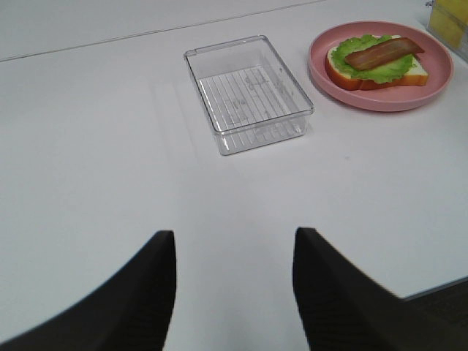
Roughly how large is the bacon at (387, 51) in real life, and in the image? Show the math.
Physical span ≈ 11.2 cm
Endpoints: (348, 64), (416, 43)
Span in the image = √((416 − 348)² + (64 − 43)²) = 71 px
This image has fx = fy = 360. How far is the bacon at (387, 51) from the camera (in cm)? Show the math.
Distance from the camera = focal length × physical span ÷ span in the image = 360 × 11.2 ÷ 71 = 56.8 cm
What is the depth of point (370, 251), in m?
0.380
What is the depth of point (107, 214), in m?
0.425
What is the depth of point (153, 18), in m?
0.721
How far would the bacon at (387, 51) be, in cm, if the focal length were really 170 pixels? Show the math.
Distance from the camera = focal length × physical span ÷ span in the image = 170 × 11.2 ÷ 71 = 26.8 cm
